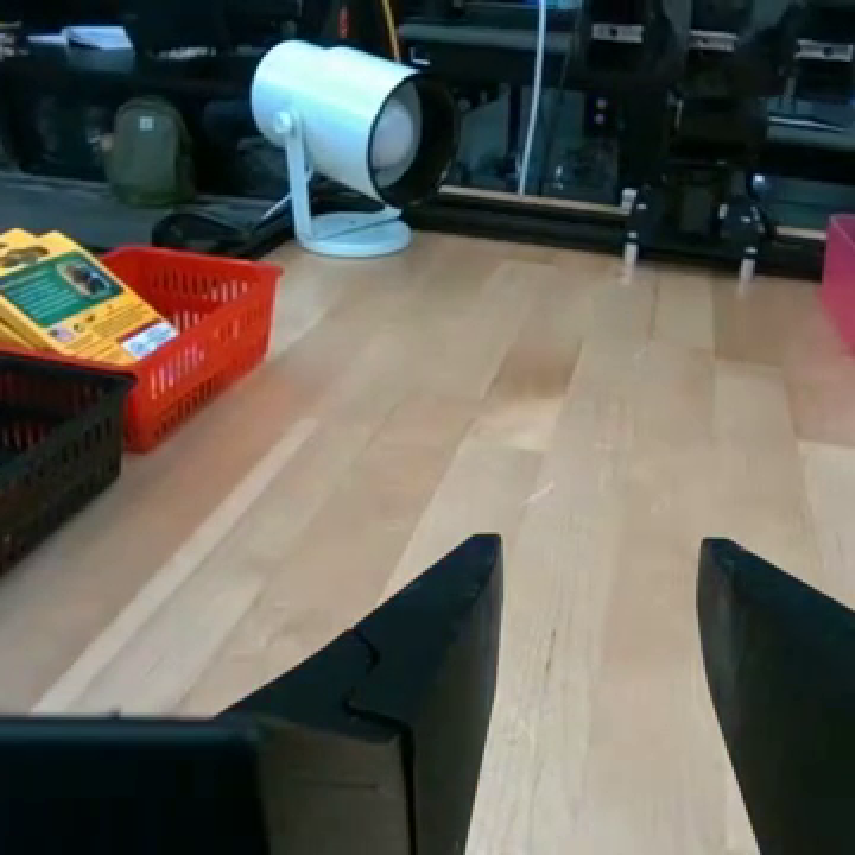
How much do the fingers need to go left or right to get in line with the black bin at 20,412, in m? Just about 0.258 meters left.
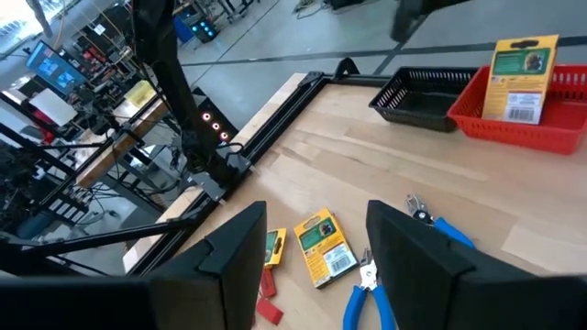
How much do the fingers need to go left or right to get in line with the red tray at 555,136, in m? Just about 0.299 meters right.
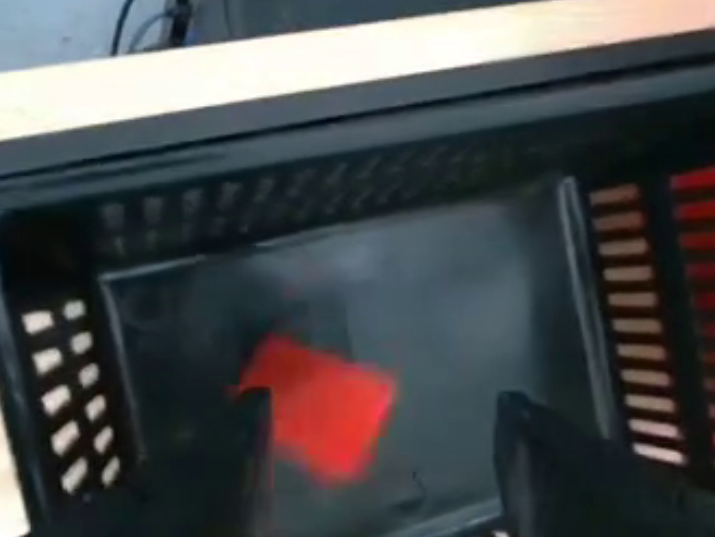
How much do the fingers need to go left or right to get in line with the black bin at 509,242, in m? Just about 0.041 meters right.
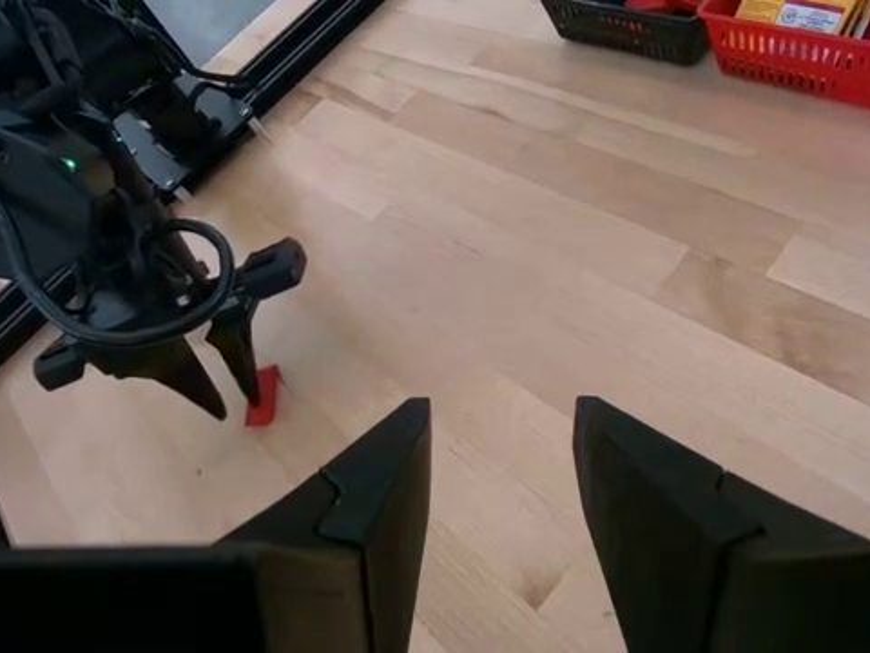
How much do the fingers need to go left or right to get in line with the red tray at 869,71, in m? Just about 0.251 meters right.
